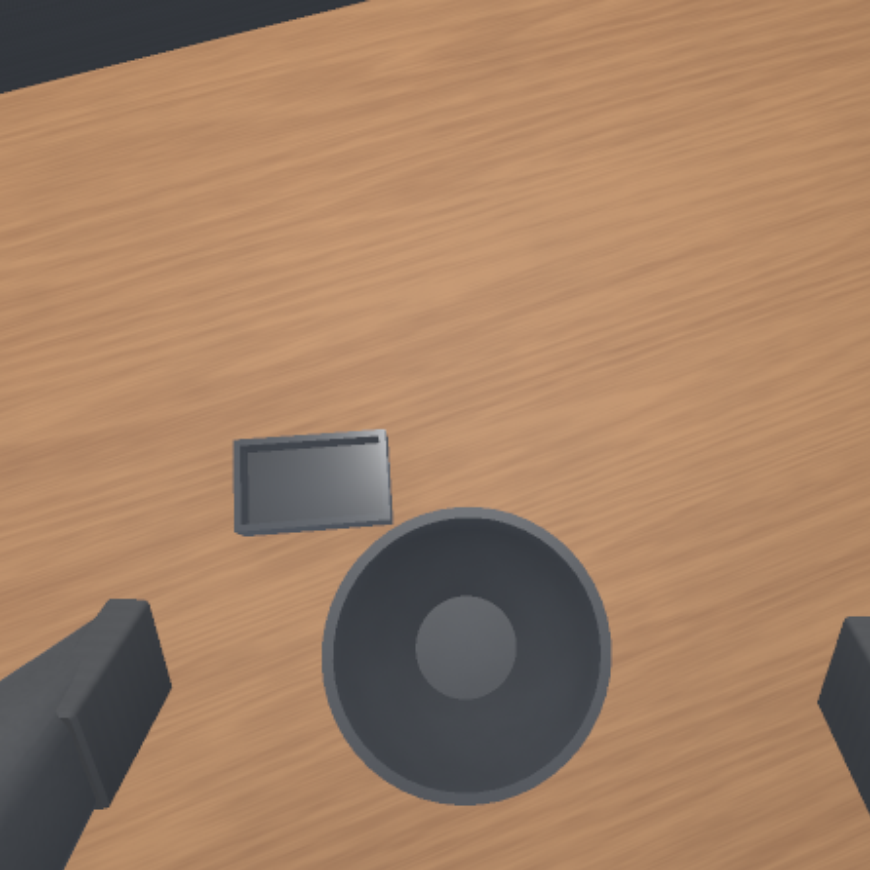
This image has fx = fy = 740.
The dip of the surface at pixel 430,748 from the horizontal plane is 61°.
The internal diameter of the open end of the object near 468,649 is 4.4 in.
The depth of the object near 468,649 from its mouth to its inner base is 2.2 in.
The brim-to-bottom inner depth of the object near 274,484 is 0.6 in.
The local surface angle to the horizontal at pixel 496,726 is 56°.
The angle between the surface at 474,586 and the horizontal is 52°.
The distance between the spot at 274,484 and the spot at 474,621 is 4.9 in.
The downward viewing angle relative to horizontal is 75°.
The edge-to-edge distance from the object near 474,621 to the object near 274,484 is 1.1 in.
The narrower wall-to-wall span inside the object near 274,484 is 1.6 in.
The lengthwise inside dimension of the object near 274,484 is 2.7 in.
